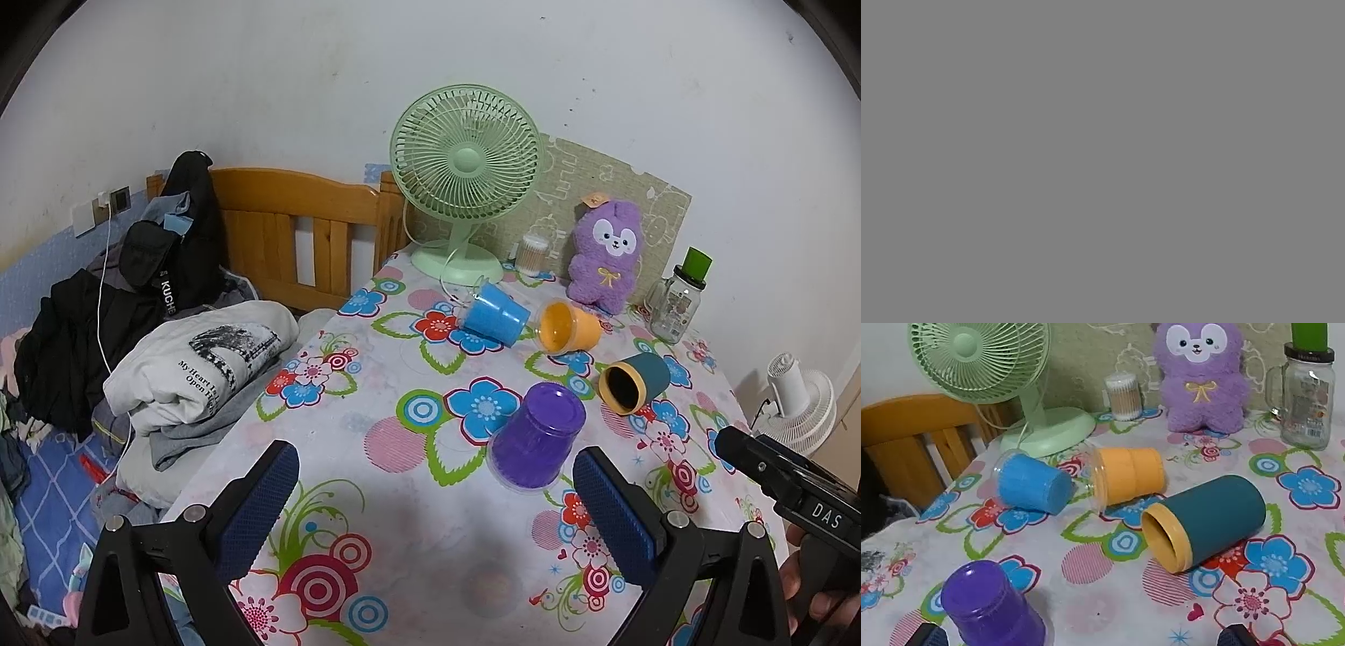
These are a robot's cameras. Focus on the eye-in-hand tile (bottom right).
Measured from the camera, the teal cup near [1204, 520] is 11.0 inches away.
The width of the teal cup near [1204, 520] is 2.5 inches.
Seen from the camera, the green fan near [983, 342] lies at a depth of 15.5 inches.
